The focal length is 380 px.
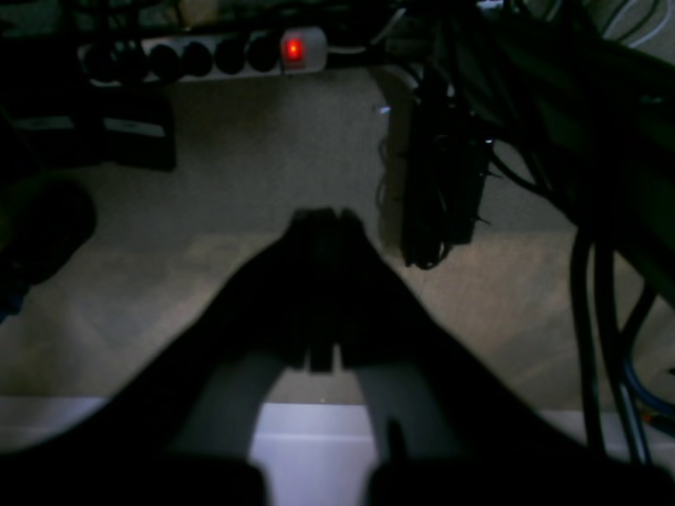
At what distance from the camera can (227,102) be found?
598 mm

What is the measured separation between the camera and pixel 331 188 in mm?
691

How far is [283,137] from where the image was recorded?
63.5cm

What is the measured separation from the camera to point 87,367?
39.99 inches

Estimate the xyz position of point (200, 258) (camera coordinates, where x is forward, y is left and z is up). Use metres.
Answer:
(0.795, 0.292, -0.012)

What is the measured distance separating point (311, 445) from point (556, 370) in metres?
0.659

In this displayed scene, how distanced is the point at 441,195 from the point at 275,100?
302 millimetres

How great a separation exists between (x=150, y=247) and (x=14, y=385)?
0.763 metres

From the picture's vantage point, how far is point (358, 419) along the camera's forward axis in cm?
106.7

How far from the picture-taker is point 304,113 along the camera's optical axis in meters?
0.610

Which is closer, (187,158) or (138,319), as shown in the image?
(187,158)

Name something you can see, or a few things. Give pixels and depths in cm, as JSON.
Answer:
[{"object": "power strip", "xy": [210, 55], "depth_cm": 46.7}]

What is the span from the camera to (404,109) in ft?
1.983

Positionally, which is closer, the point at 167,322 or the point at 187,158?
the point at 187,158

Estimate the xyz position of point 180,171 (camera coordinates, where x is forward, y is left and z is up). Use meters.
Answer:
(0.674, 0.284, 0.148)

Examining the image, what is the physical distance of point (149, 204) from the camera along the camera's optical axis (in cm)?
71.4

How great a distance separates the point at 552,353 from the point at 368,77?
785 millimetres
